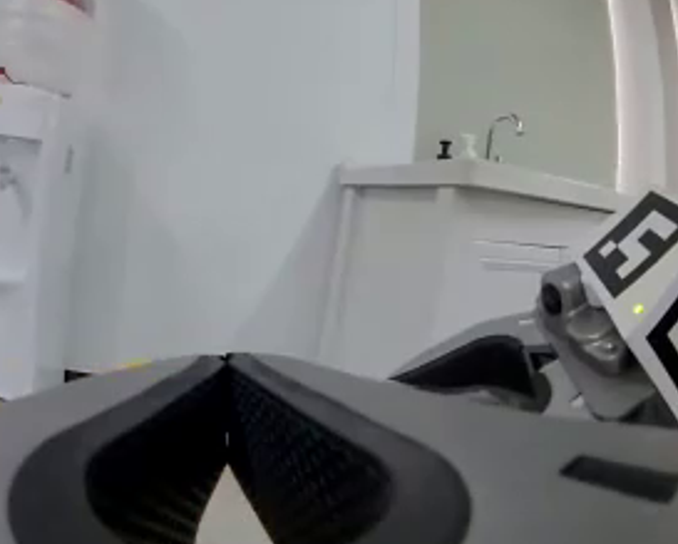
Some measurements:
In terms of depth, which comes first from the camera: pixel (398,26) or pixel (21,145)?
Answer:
Pixel (21,145).
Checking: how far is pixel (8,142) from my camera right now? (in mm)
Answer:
Approx. 512 millimetres.
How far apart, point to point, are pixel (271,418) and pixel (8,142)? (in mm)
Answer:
Approx. 793 millimetres.
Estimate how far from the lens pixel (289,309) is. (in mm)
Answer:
Approx. 1174 millimetres.
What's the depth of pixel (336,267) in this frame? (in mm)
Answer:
Approx. 1152 millimetres.
